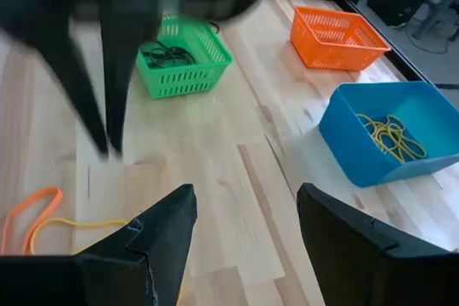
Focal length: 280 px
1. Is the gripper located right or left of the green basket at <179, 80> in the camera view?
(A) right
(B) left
(A) right
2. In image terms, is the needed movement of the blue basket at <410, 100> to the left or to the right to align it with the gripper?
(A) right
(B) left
(B) left
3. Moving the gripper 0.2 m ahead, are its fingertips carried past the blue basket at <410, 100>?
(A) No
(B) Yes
(A) No
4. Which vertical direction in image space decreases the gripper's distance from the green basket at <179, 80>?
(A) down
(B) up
(B) up
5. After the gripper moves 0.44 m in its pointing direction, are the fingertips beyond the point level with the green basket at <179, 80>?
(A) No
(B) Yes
(B) Yes
